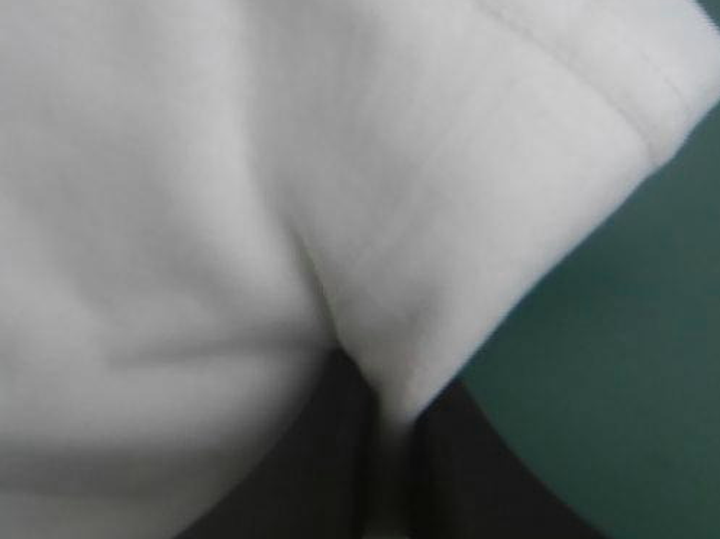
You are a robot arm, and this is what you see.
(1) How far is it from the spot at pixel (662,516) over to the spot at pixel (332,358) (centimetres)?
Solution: ~10 cm
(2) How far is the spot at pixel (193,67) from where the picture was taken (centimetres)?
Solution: ~11 cm
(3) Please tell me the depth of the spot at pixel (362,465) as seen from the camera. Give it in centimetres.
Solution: ~10 cm
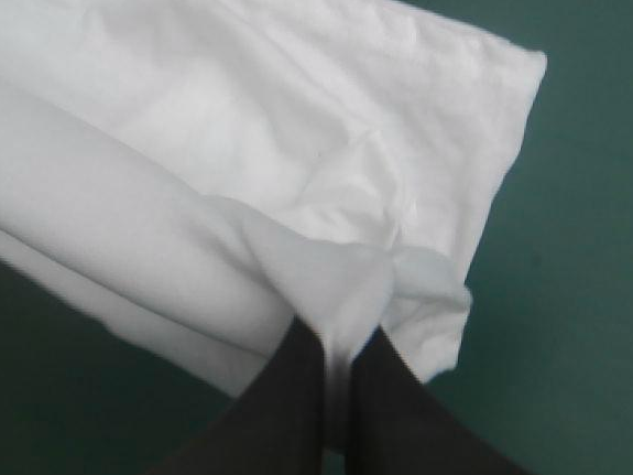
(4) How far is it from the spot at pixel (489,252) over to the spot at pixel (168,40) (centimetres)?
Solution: ~17 cm
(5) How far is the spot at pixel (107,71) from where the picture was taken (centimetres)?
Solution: ~24 cm
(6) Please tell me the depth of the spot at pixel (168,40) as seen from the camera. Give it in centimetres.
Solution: ~24 cm
